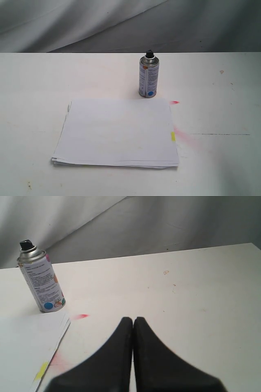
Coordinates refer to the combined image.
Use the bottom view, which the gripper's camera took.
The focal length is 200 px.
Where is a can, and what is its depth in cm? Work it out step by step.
Location: (41, 279)
Opposite edges: (23, 241), (57, 311)
Size in the image = sqrt((57 - 23)**2 + (311 - 241)**2) = 78 px
Real size ~ 16.6 cm
Depth = focal length * real size / size in the image = 200 * 16.6 / 78 = 42.6 cm
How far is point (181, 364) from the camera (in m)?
0.07
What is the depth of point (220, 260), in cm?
57.3
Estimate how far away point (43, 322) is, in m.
0.44
